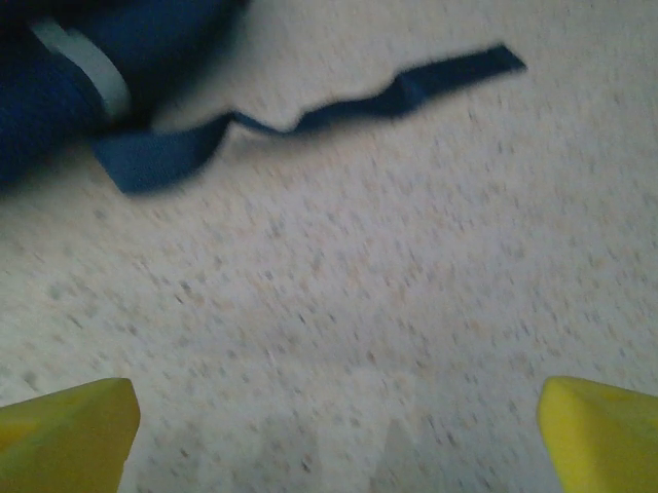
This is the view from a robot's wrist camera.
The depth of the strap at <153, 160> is 166 millimetres.
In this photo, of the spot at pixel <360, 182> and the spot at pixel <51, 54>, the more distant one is the spot at pixel <360, 182>.
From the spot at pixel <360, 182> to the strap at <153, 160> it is 92 millimetres.
